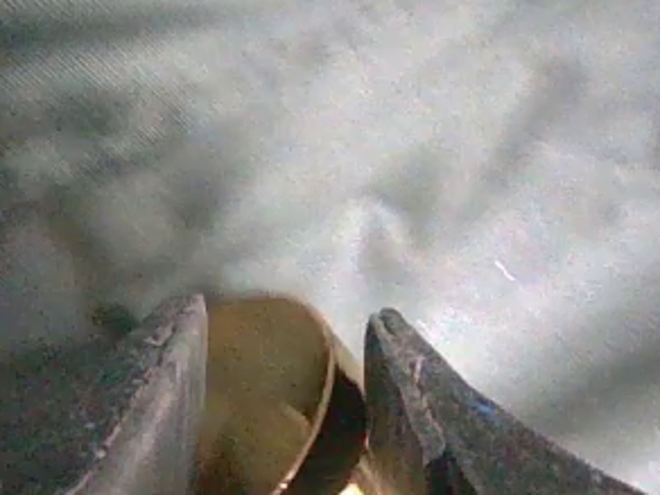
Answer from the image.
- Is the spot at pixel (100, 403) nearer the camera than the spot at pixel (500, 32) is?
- yes
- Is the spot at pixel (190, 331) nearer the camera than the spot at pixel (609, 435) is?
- yes
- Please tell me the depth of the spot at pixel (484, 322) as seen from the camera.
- about 198 mm
